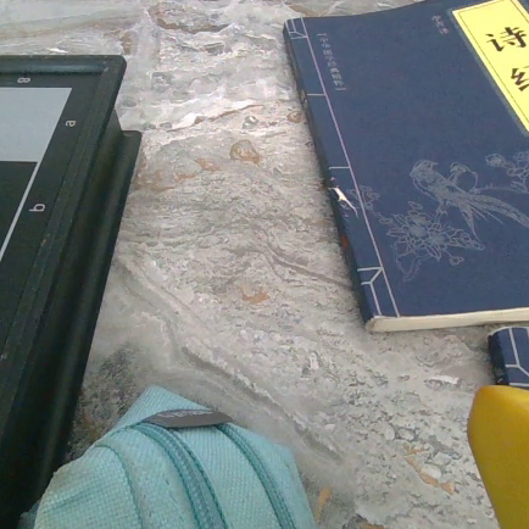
Gust hitting the bag located at 179,468 on its centre-facing side: would it move right or left in the photo? Answer: left
With pixel x growing to the right, is the navy booklet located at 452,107's x-coordinate larger or smaller than the gripper's in the camera image? Answer: larger
